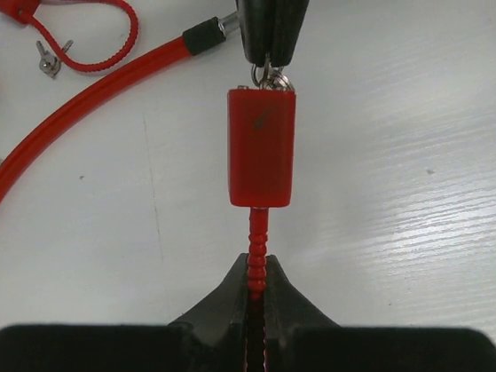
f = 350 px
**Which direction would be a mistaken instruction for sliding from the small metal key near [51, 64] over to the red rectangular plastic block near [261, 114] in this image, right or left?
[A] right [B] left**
[B] left

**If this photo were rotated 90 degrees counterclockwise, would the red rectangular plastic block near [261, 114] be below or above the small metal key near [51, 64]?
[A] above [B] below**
[A] above

